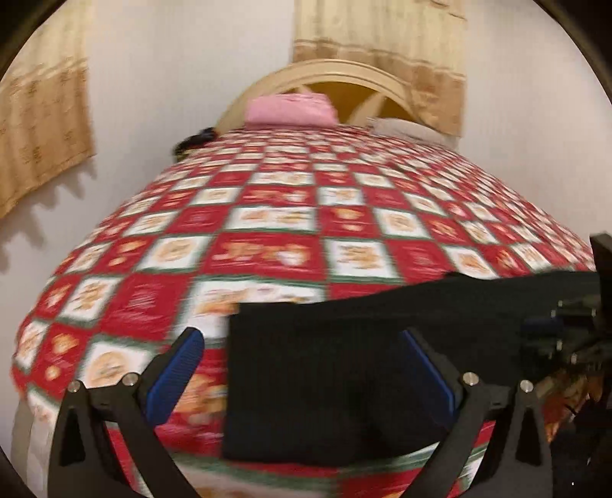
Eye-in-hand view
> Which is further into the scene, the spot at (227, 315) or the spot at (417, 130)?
the spot at (417, 130)
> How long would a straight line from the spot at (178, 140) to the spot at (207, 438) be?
about 2.118 m
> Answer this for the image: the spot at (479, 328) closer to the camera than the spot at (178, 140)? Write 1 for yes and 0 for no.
1
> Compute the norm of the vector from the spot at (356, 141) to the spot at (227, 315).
about 1.025 m
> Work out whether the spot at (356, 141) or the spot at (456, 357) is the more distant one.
the spot at (356, 141)
